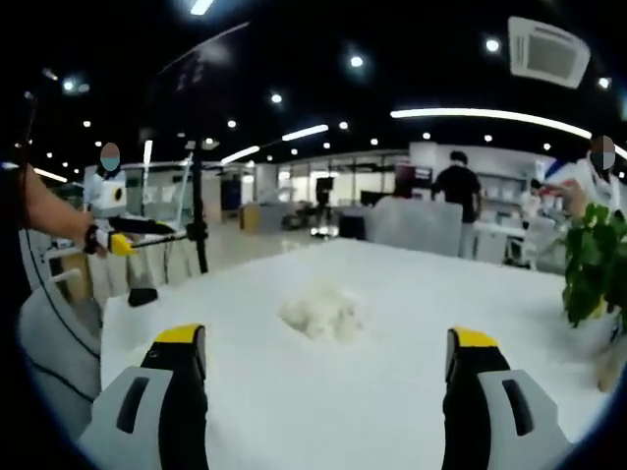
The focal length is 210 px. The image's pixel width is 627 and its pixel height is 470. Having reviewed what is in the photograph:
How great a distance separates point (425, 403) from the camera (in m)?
0.175

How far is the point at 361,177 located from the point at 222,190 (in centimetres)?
410.6

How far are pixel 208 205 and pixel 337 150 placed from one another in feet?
13.667

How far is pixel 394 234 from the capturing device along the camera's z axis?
105.2 cm

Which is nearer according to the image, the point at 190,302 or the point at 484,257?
the point at 190,302

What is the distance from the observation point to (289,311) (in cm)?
38.3

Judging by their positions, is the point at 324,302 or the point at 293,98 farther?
the point at 293,98

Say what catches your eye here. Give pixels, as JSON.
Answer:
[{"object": "plant", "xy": [598, 264]}]

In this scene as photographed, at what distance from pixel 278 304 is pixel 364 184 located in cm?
574.1

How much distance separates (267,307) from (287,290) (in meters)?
0.101

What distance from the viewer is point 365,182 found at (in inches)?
225.82

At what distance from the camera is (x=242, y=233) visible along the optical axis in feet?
18.199

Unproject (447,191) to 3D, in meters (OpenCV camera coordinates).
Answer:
(1.468, -0.491, 1.915)

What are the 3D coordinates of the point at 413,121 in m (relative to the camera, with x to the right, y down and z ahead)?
(2.146, -2.505, 3.687)

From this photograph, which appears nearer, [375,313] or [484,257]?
[375,313]

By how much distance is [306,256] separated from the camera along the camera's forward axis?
0.872 m

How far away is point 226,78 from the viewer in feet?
7.299

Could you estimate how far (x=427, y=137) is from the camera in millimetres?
3888
